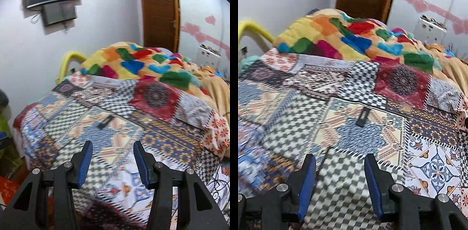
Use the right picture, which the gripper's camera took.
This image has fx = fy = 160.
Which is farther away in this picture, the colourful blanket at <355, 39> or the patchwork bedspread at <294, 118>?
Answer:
the colourful blanket
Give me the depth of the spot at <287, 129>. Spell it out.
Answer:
thirty-seven centimetres
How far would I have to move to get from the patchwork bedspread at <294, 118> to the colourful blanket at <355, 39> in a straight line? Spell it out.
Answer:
fifty-four centimetres
